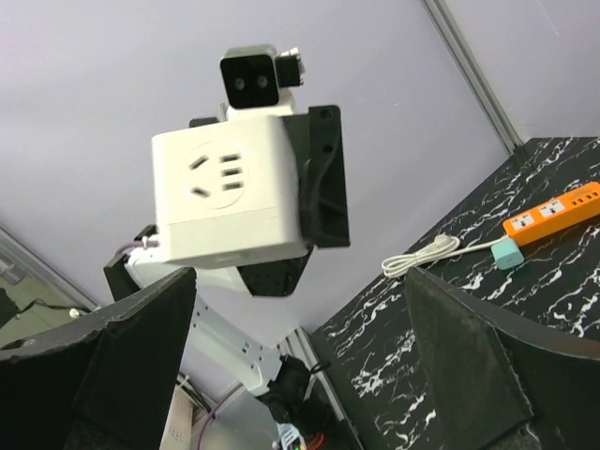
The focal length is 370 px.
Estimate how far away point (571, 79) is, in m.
0.699
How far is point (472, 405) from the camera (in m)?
0.092
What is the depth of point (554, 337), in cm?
7.8
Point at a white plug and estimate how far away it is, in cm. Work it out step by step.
Pixel: (226, 175)
Opposite edges: (156, 203), (297, 184)
Apparent size = √((297 − 156)² + (203 − 184)²) = 142 px
Real size ≈ 6.2 cm
Distance = focal length × real size / apparent size = 370 × 6.2 / 142 = 16.2 cm
